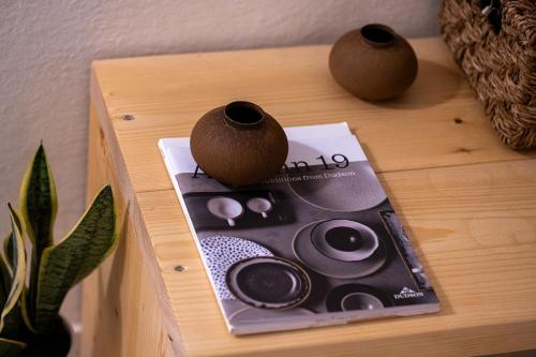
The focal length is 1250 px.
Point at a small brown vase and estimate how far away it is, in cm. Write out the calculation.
Position in the image: (239, 144)
Edge pixels: (191, 136), (287, 151)
Apparent size = sqrt((287 - 191)^2 + (151 - 136)^2) = 97 px
True size: about 10.0 cm
Distance = focal length * true size / apparent size = 1250 * 10.0 / 97 = 128.9 cm
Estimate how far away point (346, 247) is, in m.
1.276
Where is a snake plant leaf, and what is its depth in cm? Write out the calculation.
Position in the image: (39, 214)
Edge pixels: (32, 315), (41, 144)
Apparent size = sqrt((41 - 32)^2 + (315 - 144)^2) = 171 px
True size: about 19.3 cm
Distance = focal length * true size / apparent size = 1250 * 19.3 / 171 = 141.1 cm
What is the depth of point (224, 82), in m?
1.496
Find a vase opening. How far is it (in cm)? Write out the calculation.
Position in the image: (243, 114)
Edge pixels: (224, 112), (264, 116)
Apparent size = sqrt((264 - 224)^2 + (116 - 112)^2) = 40 px
True size: about 4.2 cm
Distance = focal length * true size / apparent size = 1250 * 4.2 / 40 = 131.2 cm
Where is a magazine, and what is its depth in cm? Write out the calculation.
Position in the image: (302, 237)
Edge pixels: (174, 186), (435, 295)
Apparent size = sqrt((435 - 174)^2 + (295 - 186)^2) = 283 px
True size: about 28.8 cm
Distance = focal length * true size / apparent size = 1250 * 28.8 / 283 = 127.2 cm
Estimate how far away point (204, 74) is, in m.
1.504
